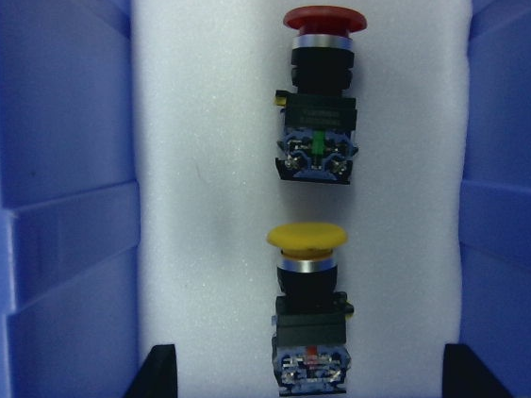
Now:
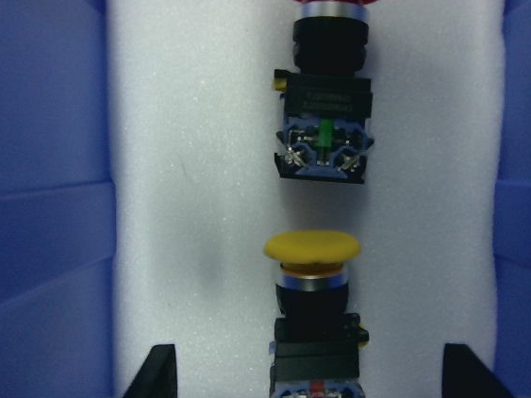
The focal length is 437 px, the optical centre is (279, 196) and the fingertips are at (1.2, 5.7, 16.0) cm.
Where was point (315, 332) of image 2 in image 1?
[309, 306]
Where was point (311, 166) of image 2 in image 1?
[306, 170]
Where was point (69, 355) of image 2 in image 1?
[100, 331]
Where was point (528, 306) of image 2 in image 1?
[486, 285]
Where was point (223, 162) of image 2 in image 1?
[231, 165]
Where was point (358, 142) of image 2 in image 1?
[345, 150]
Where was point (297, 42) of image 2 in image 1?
[295, 66]
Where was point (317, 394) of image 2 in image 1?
[311, 357]
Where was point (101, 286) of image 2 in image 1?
[128, 270]
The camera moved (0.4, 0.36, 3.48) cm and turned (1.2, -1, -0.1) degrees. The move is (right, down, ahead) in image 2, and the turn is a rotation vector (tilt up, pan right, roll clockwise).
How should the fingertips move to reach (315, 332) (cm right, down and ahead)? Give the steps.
In image 1: (309, 306)
Lens distortion: small
Corrected for the turn = (309, 306) rotated by (-1.2, 1, 0.1) degrees = (317, 316)
Shift in y = 316 − 332 = -16 px
Pixels from centre = 316 − 196 = 120 px
Depth = (focal length × move down − pixels from centre × move ahead) ÷ shift = (437 × 0.36 − 120 × 3.48) ÷ (-16) = (157.32 − 417.6) ÷ (-16) = -260.28 ÷ (-16) = 16.3 cm
Right of the camera = (x − centre x) × depth ÷ focal length = (315 − 279) × 16.3 ÷ 437 = 1.3 cm
Down from the camera = (y − centre y) × depth ÷ focal length = (332 − 196) × 16.3 ÷ 437 = 5.1 cm
From the fingertips = (right, down, depth) − fingertips = (1.3, 5.1, 16.3) − (1.2, 5.7, 16.0) = (0.1, -0.6, 0.3) cm
Is that point where the fingertips would close? yes
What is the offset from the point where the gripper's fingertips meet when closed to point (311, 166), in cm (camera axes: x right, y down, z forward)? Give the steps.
In image 1: (306, 170)
Lens distortion: small
Corrected for the turn = (306, 170) rotated by (-1.2, 1, 0.1) degrees = (314, 179)
Shift in y = 179 − 166 = 13 px
Pixels from centre = 179 − 196 = -17 px
Depth = (focal length × move down − pixels from centre × move ahead) ÷ shift = (437 × 0.36 − (-17) × 3.48) ÷ 13 = (157.32 − (-59.16)) ÷ 13 = 216.48 ÷ 13 = 16.7 cm
Right of the camera = (x − centre x) × depth ÷ focal length = (311 − 279) × 16.7 ÷ 437 = 1.2 cm
Down from the camera = (y − centre y) × depth ÷ focal length = (166 − 196) × 16.7 ÷ 437 = -1.1 cm
From the fingertips = (right, down, depth) − fingertips = (1.2, -1.1, 16.7) − (1.2, 5.7, 16.0) = (0.0, -6.8, 0.7) cm
Is that point where the fingertips would close? no
